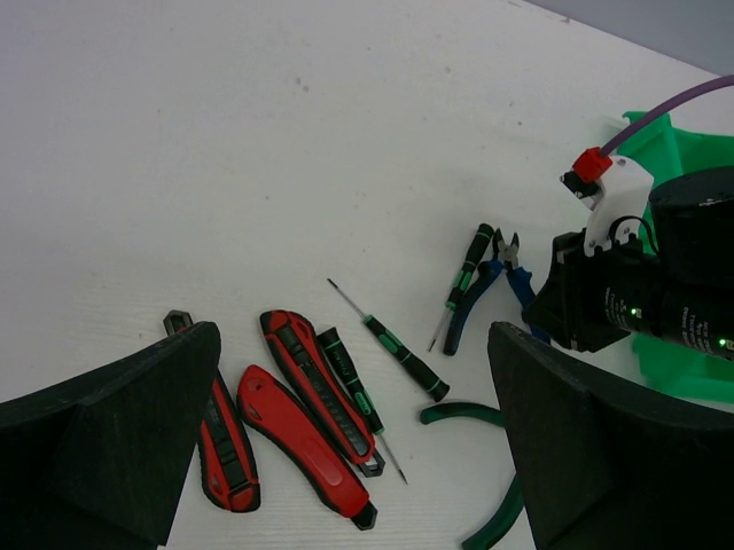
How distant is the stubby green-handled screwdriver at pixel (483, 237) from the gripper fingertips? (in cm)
32.9

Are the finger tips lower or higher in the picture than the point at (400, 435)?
higher

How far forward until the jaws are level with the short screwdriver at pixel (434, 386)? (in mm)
93

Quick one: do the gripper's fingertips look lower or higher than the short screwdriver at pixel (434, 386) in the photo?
higher

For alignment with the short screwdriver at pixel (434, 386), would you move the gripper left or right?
right

